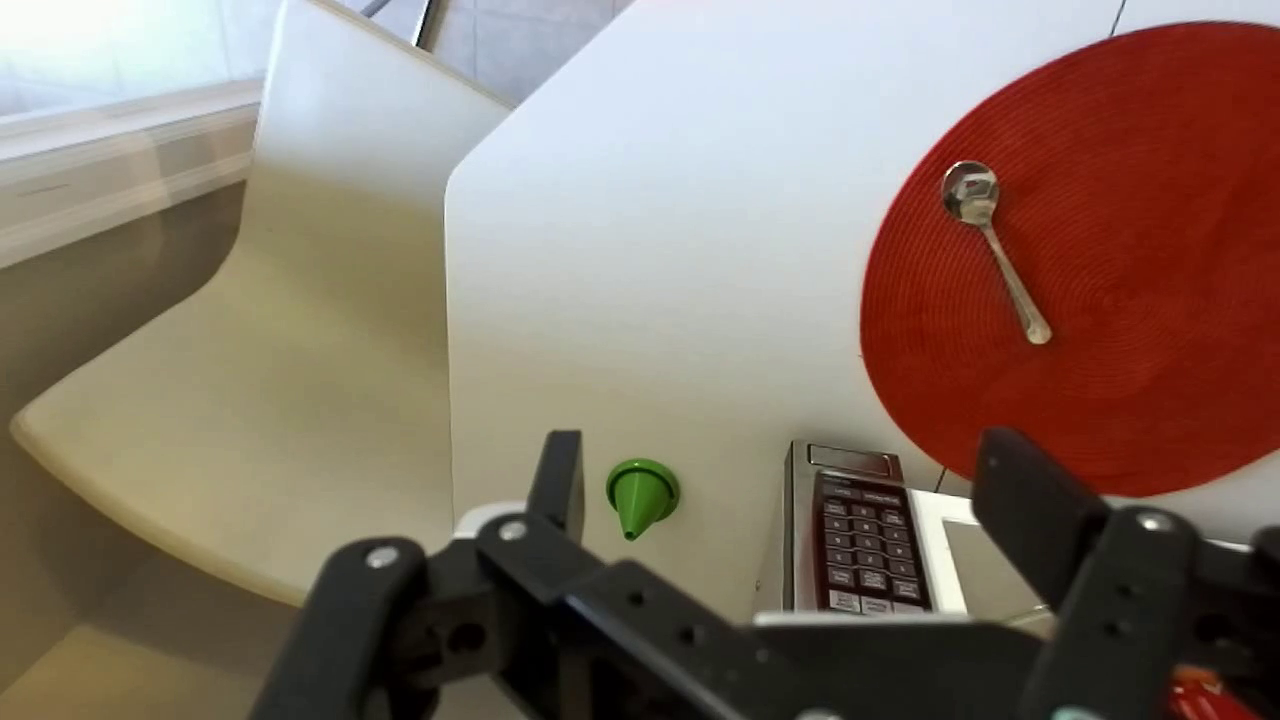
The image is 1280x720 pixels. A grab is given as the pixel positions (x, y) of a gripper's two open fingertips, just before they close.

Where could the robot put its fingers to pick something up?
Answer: [[925, 208], [1009, 198]]

